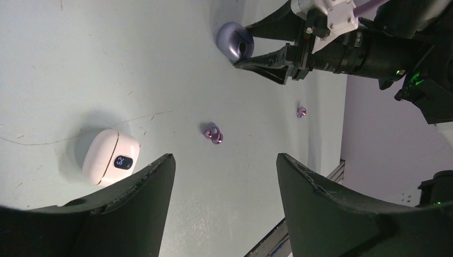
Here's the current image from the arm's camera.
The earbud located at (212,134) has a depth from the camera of 0.33 m.
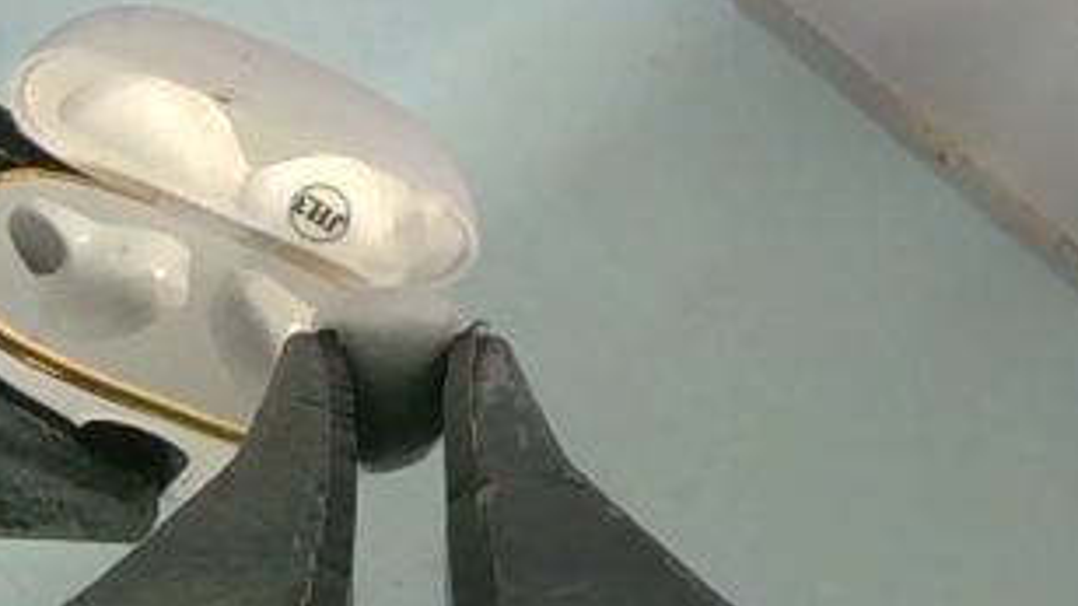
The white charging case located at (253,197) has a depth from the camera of 0.16 m.
